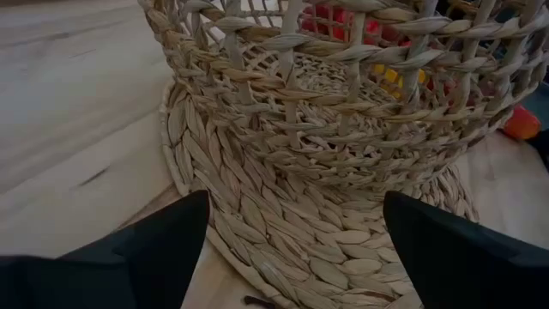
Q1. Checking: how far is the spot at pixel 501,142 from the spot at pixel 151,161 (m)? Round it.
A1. ~0.67 m

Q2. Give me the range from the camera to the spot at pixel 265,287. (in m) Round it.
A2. ~0.17 m

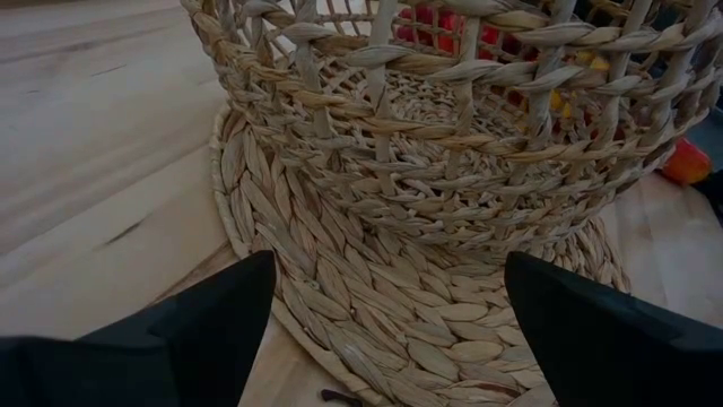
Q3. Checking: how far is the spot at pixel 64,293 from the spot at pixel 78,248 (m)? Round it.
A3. ~0.02 m

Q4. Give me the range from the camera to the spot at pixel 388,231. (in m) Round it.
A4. ~0.24 m

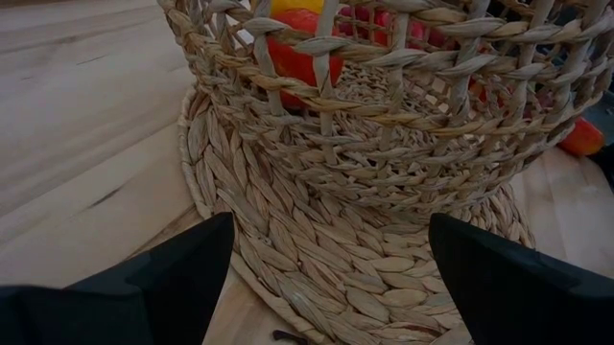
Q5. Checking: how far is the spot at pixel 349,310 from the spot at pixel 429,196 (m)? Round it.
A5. ~0.08 m

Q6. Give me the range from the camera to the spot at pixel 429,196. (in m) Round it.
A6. ~0.19 m

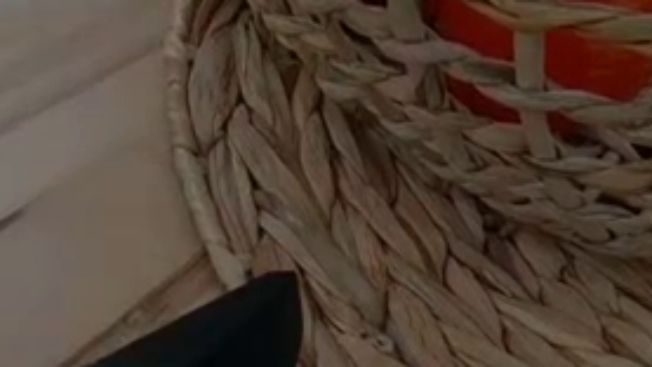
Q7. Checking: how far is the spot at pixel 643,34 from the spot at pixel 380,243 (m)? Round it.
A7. ~0.10 m

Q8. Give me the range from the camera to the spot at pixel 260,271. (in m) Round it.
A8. ~0.20 m

